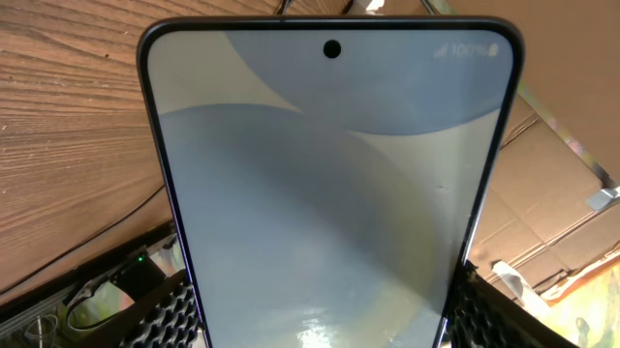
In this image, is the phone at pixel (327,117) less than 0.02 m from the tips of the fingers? no
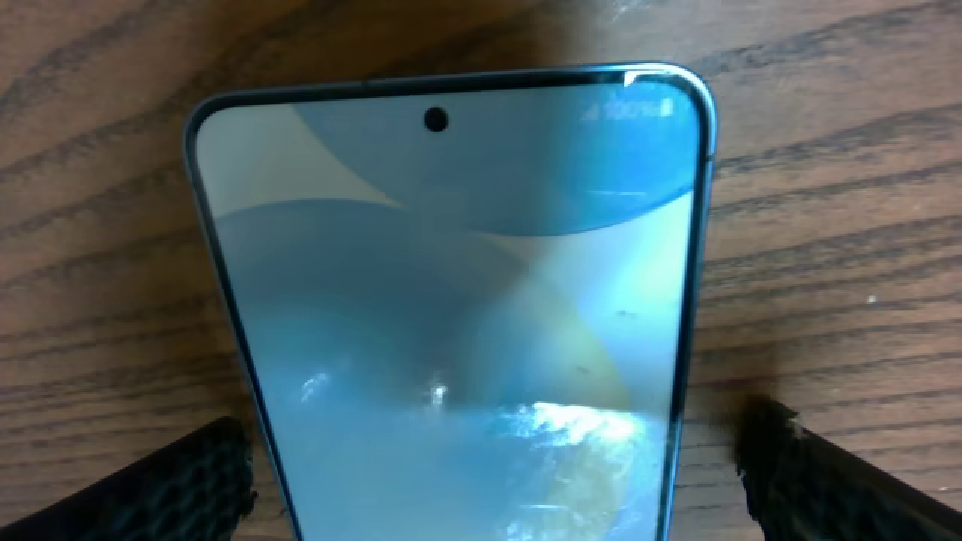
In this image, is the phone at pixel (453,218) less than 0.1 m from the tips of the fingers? yes
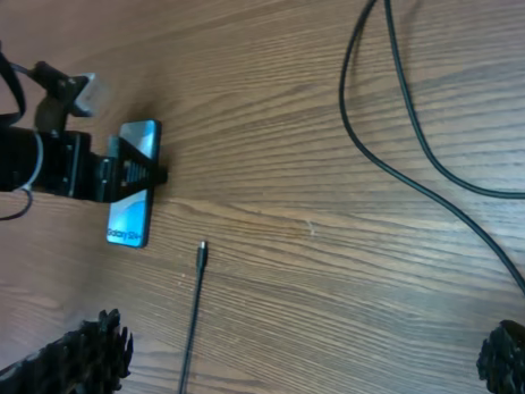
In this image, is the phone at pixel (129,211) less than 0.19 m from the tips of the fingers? no
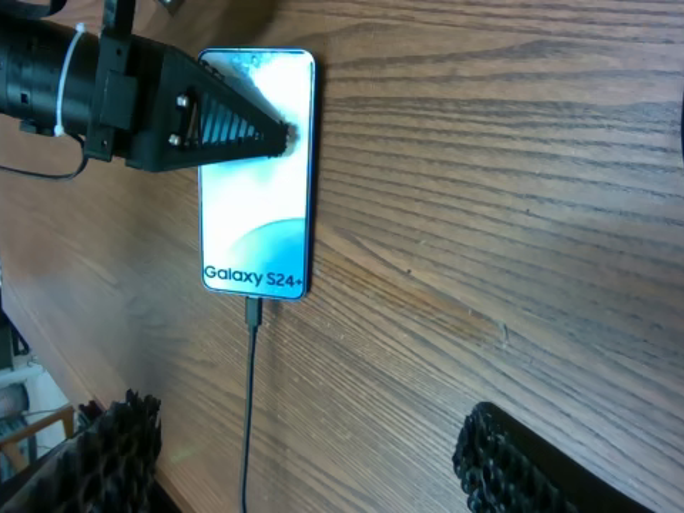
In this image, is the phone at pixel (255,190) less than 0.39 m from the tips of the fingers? yes
